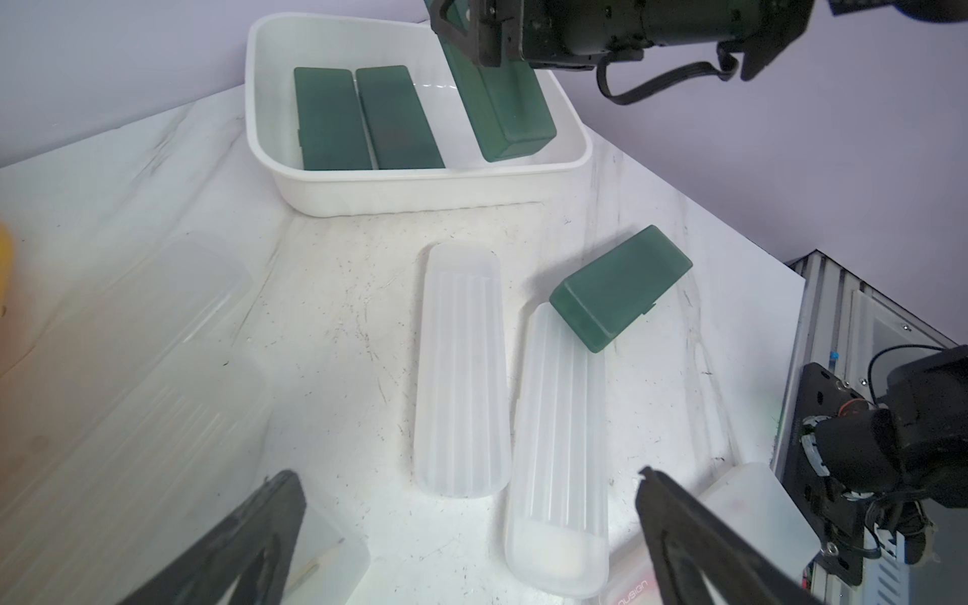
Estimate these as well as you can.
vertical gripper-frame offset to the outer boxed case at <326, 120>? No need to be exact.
up 3 inches
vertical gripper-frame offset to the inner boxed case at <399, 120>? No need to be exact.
up 3 inches
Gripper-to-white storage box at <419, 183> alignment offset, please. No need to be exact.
left 2 inches and up 1 inch
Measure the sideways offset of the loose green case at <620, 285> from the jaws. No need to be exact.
right 6 inches
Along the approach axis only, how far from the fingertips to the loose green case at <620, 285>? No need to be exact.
approx. 10 inches
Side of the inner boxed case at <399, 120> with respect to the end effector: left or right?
left
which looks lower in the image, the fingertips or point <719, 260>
the fingertips
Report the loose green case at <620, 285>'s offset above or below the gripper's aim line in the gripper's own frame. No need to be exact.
down 2 inches
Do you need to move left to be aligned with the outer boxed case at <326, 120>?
yes
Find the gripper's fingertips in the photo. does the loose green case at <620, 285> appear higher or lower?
higher
